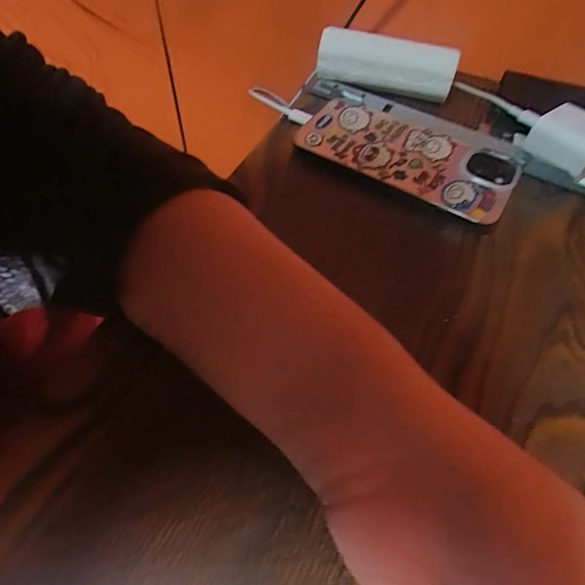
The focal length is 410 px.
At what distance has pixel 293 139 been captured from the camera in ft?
0.92

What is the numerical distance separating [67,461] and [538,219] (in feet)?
0.93

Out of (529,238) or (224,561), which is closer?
(224,561)

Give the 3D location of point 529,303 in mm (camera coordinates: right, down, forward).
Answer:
(128, 6, 219)

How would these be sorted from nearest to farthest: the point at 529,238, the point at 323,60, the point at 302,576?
the point at 302,576, the point at 529,238, the point at 323,60

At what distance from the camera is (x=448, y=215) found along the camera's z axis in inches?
9.70

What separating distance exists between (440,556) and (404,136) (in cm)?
25.2

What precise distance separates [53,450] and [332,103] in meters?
0.27

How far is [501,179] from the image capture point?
25.9 centimetres

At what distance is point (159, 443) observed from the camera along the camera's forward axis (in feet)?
0.56

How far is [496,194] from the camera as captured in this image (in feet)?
0.82

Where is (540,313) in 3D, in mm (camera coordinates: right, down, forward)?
(131, 11, 216)

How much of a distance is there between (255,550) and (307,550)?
1.9cm

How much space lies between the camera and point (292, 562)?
0.15m

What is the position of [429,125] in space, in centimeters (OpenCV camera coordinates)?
(9.6, -11.7, 28.6)

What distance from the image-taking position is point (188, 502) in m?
0.16

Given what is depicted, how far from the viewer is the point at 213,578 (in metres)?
0.15

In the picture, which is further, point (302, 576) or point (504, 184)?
point (504, 184)

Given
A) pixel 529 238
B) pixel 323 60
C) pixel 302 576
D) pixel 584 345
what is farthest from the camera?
pixel 323 60

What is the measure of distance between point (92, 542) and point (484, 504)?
14.2 cm

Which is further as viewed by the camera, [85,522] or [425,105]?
[425,105]

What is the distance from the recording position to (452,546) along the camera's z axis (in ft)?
0.31
